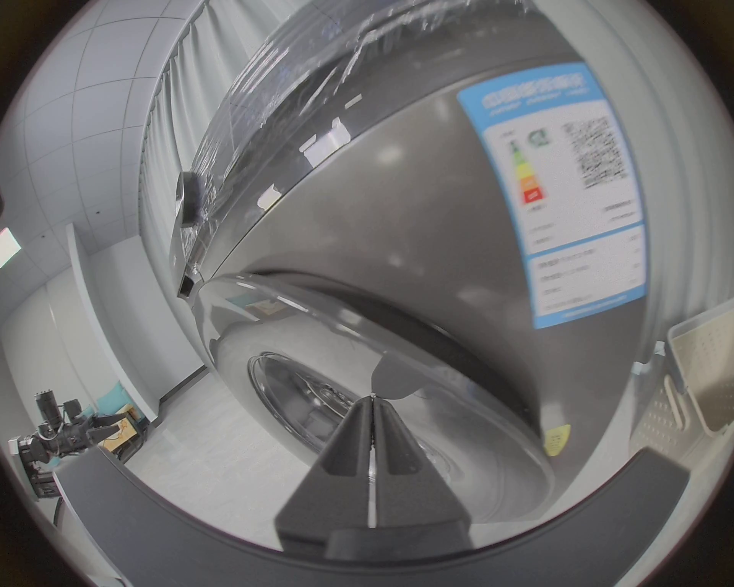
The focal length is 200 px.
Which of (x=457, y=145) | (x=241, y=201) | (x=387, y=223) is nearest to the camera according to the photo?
(x=457, y=145)

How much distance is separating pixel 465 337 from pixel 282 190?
0.422ft

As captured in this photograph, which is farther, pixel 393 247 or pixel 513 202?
pixel 393 247

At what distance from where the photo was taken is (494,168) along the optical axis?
0.060 metres

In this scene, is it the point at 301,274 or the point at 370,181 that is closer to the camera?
the point at 370,181

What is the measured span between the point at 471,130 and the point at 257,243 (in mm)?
141

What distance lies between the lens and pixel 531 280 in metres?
0.070

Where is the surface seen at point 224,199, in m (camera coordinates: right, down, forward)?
(-0.106, -0.069, 0.119)

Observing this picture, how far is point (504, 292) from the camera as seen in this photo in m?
0.078

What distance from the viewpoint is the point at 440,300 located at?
0.304ft

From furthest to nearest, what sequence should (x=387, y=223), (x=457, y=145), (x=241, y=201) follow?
(x=241, y=201), (x=387, y=223), (x=457, y=145)

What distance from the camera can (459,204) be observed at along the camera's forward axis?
7.2 cm

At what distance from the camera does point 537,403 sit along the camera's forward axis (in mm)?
90

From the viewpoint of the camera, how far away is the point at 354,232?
9.6cm

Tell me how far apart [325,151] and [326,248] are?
0.167ft

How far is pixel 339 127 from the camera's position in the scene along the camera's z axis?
2.93 inches

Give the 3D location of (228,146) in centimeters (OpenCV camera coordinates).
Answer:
(-9.7, -10.2, 10.0)

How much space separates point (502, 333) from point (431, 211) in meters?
0.068

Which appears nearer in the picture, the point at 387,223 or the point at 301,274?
the point at 387,223

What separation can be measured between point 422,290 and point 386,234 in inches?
1.25

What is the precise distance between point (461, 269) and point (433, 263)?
0.041 feet

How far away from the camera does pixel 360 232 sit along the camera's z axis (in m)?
0.095

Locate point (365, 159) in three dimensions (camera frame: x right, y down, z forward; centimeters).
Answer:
(-0.1, -5.9, 7.8)
